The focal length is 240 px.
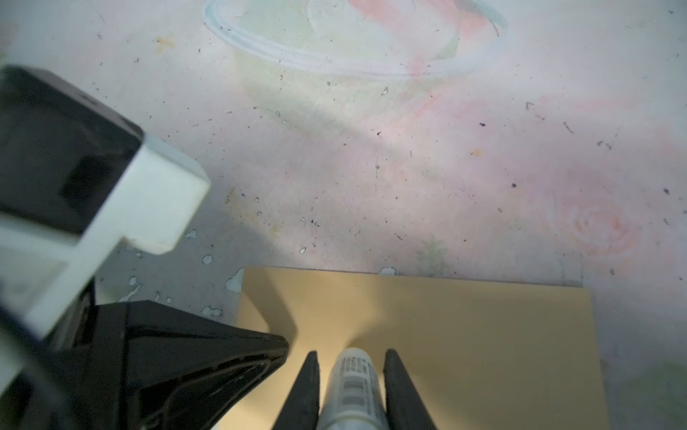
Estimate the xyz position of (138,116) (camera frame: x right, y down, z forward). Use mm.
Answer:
(-186, -89, 213)

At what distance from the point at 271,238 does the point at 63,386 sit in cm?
11.2

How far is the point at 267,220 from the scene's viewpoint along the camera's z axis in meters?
0.180

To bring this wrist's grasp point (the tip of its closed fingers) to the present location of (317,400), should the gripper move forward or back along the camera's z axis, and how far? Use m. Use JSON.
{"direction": "back", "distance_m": 0.024}

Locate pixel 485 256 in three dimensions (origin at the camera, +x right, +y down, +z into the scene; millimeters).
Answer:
(90, 19, 161)

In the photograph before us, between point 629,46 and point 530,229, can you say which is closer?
point 530,229

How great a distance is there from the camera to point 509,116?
18.3cm

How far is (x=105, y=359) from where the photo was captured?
0.281ft

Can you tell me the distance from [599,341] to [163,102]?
0.363 meters

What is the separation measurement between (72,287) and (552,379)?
22.0 cm

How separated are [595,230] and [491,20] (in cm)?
17.7

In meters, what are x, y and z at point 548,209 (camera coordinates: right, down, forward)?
(0.136, -0.011, 0.165)

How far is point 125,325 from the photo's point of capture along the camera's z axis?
9.9 centimetres

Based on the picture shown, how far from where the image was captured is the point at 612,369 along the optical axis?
0.461 ft

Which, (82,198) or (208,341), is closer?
(82,198)

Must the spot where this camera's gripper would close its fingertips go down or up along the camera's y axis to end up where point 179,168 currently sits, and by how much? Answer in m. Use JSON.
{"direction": "up", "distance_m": 0.067}

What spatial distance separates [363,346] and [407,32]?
239 mm

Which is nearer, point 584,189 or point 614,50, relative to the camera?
point 584,189

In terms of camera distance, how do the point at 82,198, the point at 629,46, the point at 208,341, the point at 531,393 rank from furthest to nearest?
the point at 629,46, the point at 531,393, the point at 208,341, the point at 82,198

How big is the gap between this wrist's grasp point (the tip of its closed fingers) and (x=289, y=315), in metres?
0.078

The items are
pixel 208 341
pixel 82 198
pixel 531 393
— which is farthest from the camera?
pixel 531 393

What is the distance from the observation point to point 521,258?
0.521ft

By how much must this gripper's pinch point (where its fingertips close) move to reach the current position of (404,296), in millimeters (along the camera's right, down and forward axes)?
(37, -7, 64)

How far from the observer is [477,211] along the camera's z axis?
0.168 meters

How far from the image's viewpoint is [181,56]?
8.85 inches

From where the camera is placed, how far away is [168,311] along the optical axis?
11.6 centimetres

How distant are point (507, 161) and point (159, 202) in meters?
0.203
